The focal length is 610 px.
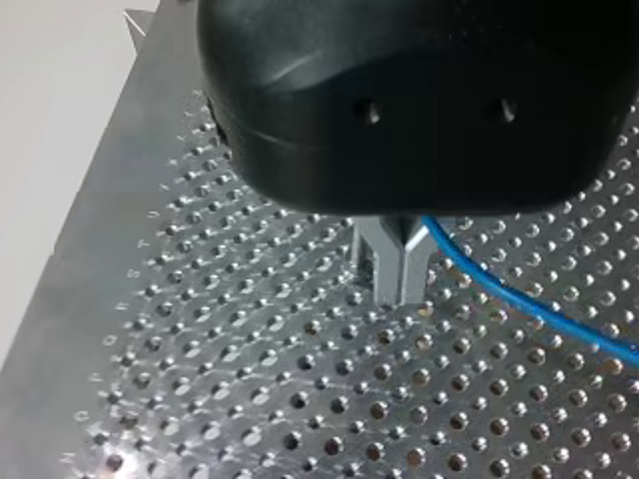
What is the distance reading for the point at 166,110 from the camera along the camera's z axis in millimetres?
410

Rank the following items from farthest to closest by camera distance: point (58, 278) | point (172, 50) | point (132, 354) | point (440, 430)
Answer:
point (172, 50), point (58, 278), point (132, 354), point (440, 430)

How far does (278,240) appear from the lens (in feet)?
1.165

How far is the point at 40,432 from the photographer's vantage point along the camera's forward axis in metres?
0.298

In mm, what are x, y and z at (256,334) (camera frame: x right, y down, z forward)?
(-33, 50, 323)

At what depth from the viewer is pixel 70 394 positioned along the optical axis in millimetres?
308

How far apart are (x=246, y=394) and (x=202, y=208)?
0.118 meters

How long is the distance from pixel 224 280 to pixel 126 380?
7.2cm

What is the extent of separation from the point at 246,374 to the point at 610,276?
211mm

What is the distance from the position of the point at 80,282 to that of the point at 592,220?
0.976 feet

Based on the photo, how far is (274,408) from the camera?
30.2 cm

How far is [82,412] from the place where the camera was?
0.303 metres

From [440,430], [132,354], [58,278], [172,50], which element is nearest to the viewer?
[440,430]

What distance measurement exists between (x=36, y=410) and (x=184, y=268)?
10.1 centimetres

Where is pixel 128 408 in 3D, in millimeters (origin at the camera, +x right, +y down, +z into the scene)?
(-94, 83, 304)

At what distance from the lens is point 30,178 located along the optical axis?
15.97 inches

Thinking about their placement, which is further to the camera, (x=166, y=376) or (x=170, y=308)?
(x=170, y=308)

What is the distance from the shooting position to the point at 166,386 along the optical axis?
12.18 inches

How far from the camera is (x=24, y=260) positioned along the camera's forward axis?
369 mm

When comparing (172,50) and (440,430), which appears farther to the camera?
(172,50)

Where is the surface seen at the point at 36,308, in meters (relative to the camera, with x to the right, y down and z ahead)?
(-0.150, 0.037, 0.334)

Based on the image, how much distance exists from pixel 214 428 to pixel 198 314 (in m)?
0.064

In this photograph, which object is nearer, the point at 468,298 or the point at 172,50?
the point at 468,298
